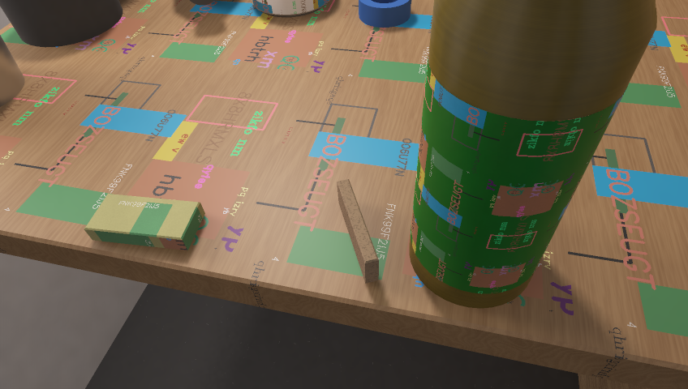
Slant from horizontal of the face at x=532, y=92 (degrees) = 90
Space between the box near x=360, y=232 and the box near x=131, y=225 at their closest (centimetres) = 8.3
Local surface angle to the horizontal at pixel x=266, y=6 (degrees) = 89
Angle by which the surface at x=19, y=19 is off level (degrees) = 90
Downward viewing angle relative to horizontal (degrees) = 48
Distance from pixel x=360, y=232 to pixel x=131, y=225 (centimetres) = 13.4
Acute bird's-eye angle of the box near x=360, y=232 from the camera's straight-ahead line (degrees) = 11
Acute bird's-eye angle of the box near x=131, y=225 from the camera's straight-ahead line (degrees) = 78
